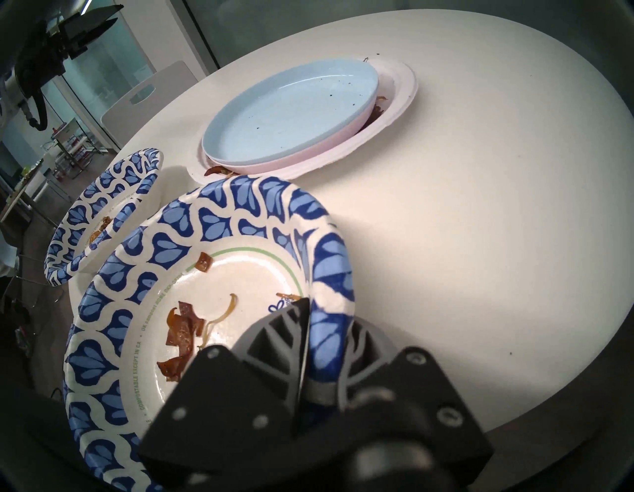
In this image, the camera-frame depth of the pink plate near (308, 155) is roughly 18cm.
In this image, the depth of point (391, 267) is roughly 13cm.
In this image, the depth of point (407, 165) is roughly 17cm.
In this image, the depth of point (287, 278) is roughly 14cm.
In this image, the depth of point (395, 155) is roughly 18cm.
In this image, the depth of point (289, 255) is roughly 15cm.
